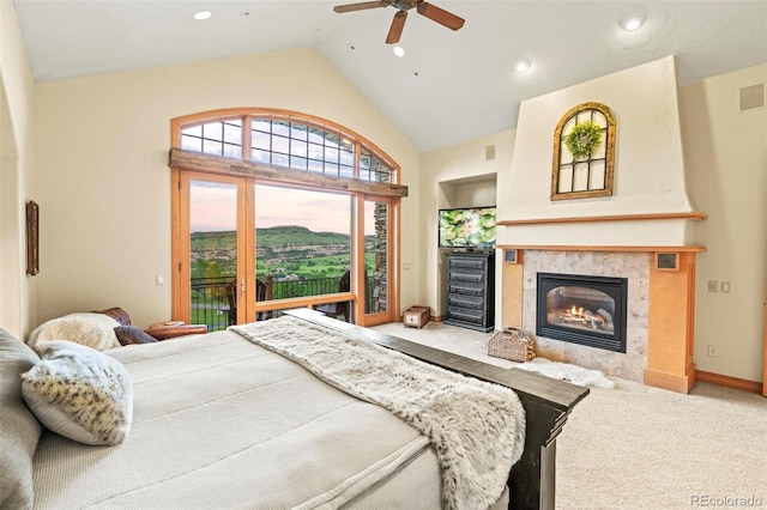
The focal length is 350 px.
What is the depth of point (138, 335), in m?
2.721
